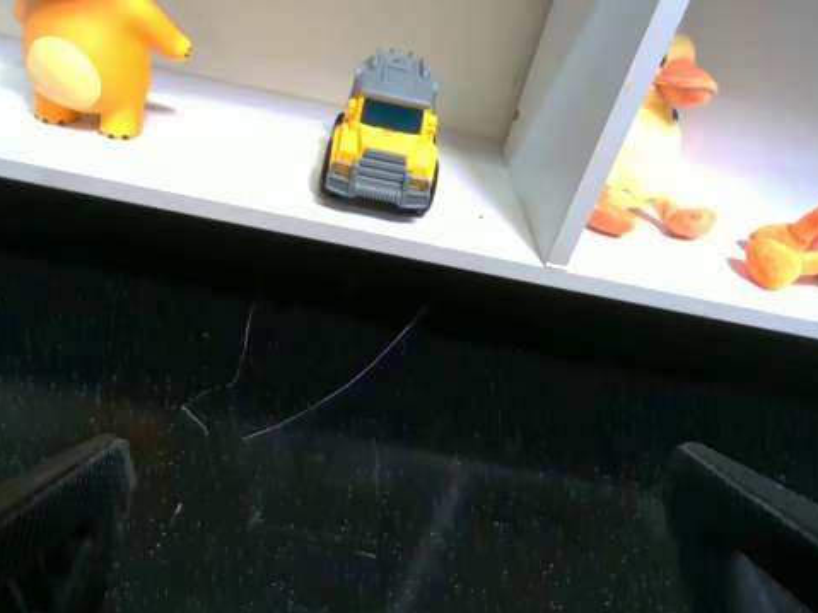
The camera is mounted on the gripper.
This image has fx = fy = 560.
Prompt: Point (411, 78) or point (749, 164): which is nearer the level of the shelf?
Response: point (749, 164)

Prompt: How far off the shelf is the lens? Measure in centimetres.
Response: 14.7 cm

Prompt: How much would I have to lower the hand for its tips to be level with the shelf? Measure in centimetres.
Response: 6.1 cm

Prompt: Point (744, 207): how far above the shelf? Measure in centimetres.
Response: 0.0 cm

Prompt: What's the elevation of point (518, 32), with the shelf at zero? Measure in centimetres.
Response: 7.7 cm

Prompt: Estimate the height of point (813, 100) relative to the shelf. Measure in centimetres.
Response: 8.0 cm

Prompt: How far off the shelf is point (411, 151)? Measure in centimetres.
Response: 4.2 cm

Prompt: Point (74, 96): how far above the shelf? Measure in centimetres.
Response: 2.5 cm

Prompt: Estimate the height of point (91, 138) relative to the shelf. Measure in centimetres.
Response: 0.0 cm

